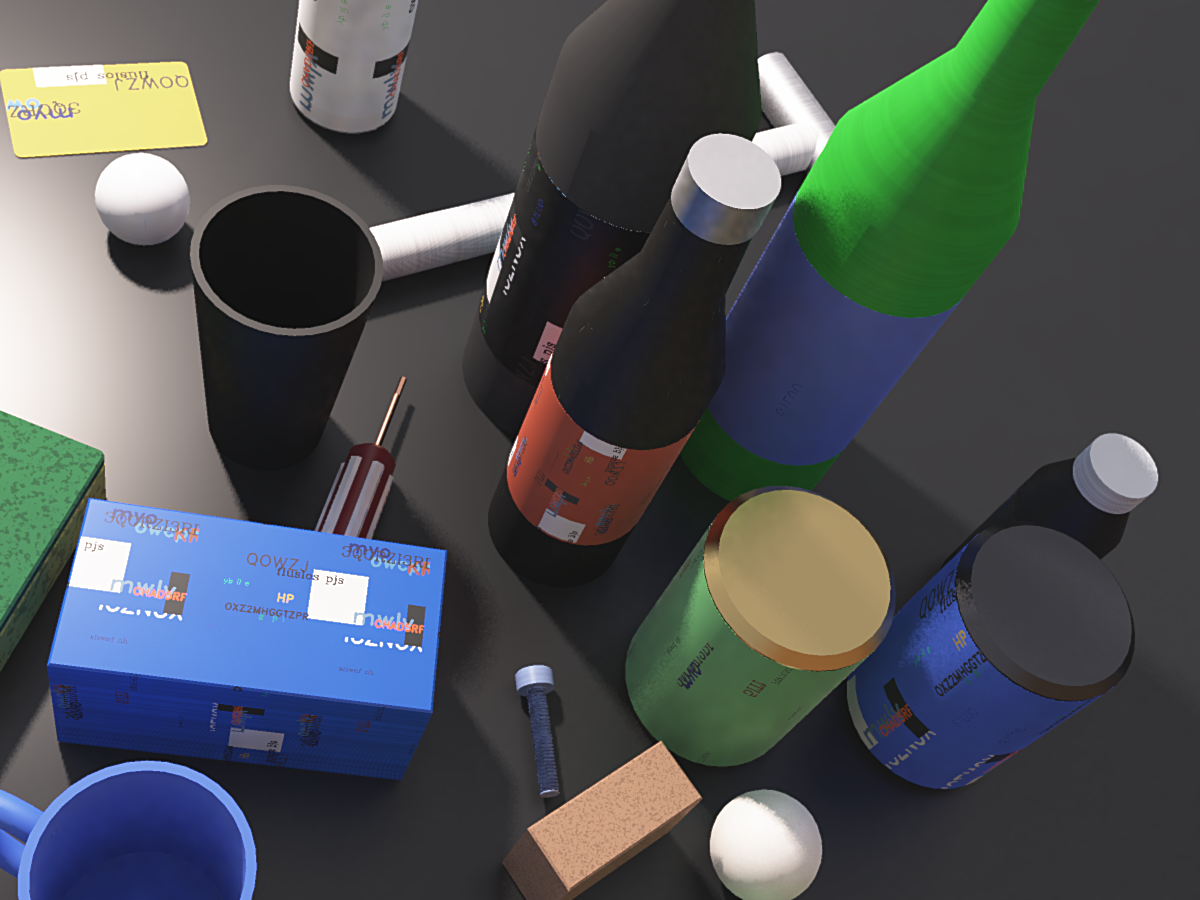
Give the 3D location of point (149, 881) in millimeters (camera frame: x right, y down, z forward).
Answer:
(-158, 151, 503)

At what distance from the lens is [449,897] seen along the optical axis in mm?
531

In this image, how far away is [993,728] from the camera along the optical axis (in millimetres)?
547

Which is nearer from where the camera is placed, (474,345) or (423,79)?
(474,345)

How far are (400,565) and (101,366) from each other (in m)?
0.184

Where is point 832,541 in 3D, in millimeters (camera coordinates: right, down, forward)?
(85, 33, 524)

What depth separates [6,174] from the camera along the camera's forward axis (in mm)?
644

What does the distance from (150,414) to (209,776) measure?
6.27 inches

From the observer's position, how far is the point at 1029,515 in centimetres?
59.6

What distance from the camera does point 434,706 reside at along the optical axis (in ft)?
1.863

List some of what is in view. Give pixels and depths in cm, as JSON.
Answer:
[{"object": "can", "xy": [991, 656], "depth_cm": 52.0}, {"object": "ball", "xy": [765, 846], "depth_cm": 53.1}]

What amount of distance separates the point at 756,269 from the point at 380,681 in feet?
0.745

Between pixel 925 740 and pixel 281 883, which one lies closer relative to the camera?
pixel 281 883

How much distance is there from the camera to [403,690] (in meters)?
0.491

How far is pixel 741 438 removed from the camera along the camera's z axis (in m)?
0.621

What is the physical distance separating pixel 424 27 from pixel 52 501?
35.2 centimetres

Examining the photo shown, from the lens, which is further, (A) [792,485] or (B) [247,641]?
(A) [792,485]

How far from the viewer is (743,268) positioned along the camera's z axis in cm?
73.4
